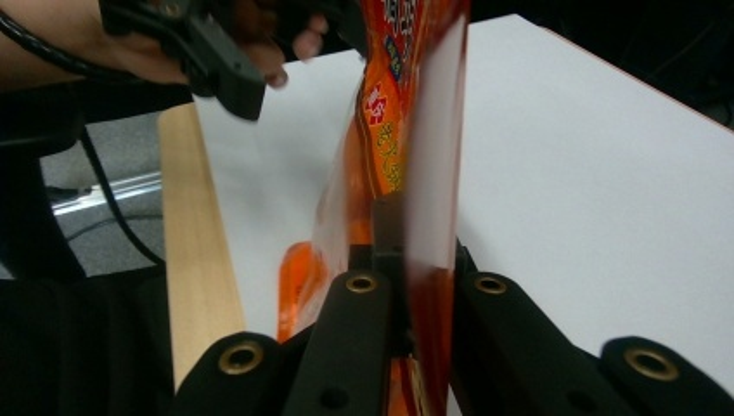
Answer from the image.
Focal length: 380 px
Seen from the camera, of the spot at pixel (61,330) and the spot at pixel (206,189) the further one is the spot at pixel (206,189).
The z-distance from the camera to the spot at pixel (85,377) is 10.2 inches.
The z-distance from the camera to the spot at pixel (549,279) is 10.8 inches.
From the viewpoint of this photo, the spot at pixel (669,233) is 11.8 inches away.
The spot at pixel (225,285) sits 11.8 inches from the camera.
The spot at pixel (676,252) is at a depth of 11.3 inches.
